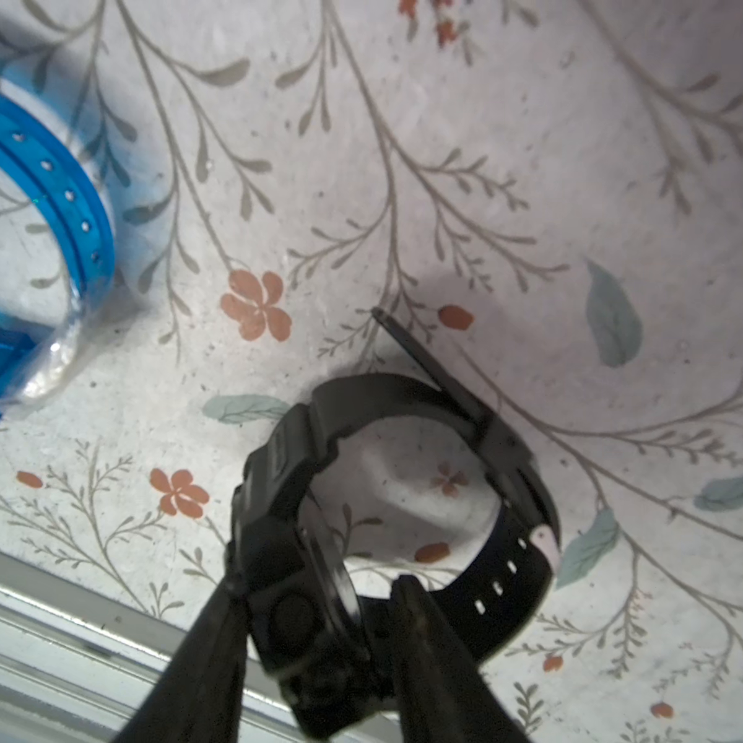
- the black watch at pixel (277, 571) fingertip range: 1.9 cm.
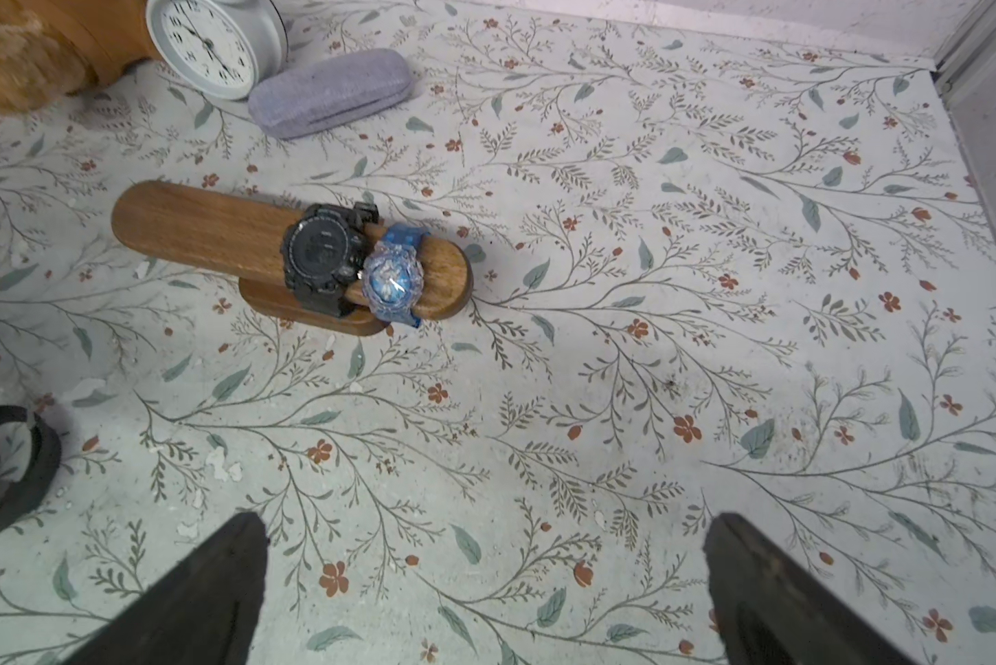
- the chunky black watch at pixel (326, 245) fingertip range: 23.1 cm.
